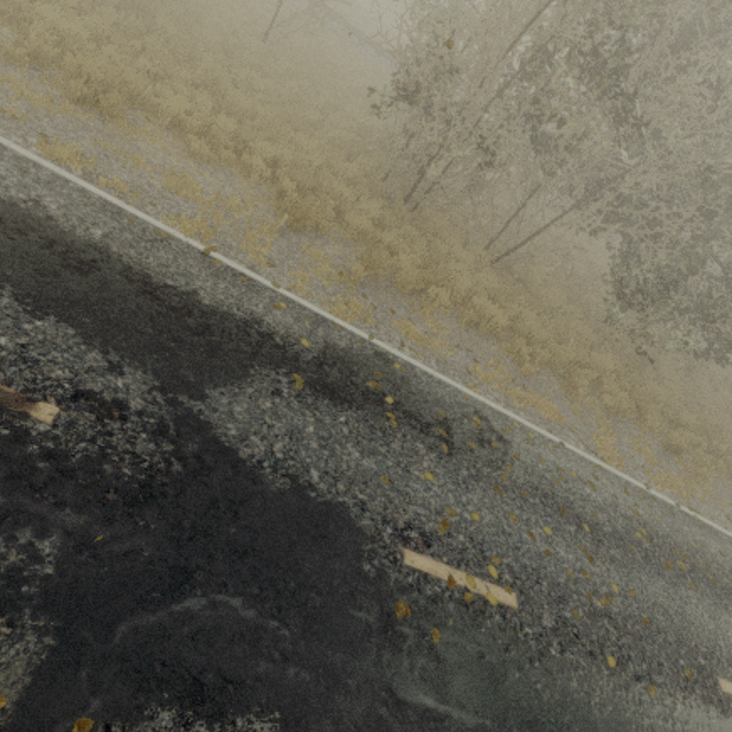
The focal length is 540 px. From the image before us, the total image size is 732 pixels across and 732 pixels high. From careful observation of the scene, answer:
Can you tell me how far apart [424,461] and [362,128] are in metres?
12.4

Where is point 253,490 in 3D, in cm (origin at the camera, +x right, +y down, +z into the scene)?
(-103, 114, 513)

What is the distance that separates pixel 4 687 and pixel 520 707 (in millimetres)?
4206

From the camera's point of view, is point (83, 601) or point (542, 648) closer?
point (83, 601)

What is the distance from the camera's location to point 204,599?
4250 mm

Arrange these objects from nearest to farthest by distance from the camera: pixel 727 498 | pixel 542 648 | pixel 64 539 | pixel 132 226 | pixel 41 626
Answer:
pixel 41 626 → pixel 64 539 → pixel 542 648 → pixel 132 226 → pixel 727 498

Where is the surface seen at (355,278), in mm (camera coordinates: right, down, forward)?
(-158, -1581, 9507)

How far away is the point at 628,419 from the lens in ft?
41.6

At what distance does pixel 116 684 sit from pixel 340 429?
130 inches

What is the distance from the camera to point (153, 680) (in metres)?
3.75

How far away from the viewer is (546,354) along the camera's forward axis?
1157cm

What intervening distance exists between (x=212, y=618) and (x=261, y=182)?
8.03 meters

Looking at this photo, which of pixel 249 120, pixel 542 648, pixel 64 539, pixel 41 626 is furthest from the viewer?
pixel 249 120

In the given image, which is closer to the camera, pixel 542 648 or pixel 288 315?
pixel 542 648

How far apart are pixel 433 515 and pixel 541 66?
10.3m

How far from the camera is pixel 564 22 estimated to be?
9.19m

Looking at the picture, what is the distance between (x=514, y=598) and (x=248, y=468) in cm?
329

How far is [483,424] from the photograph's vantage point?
840cm

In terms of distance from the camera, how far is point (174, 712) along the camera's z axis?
3.69 meters

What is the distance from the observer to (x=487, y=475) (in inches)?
293

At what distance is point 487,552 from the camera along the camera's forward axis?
6334 mm

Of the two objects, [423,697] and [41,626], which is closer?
[41,626]

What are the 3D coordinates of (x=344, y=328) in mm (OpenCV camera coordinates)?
(-310, -582, 8125)
